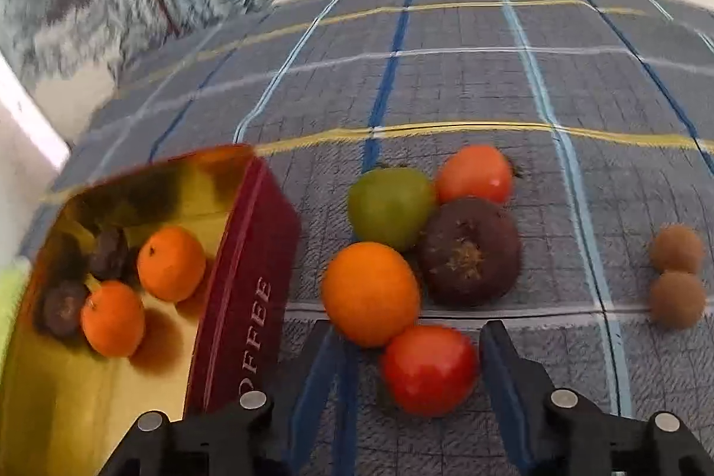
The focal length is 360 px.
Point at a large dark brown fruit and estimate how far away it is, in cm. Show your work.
Position in the image: (471, 246)
Endpoints: (452, 201), (486, 302)
Size in the image = sqrt((486 - 452)^2 + (302 - 201)^2) = 107 px
Actual size: about 4.0 cm
Distance = focal length * actual size / size in the image = 360 * 4.0 / 107 = 13.5 cm
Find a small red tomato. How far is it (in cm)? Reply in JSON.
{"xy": [428, 364], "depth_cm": 10.7}
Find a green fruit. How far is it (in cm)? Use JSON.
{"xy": [392, 204], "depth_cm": 14.4}
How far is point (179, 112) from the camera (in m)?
0.290
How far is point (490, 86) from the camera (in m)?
0.225
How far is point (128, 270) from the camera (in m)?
0.182
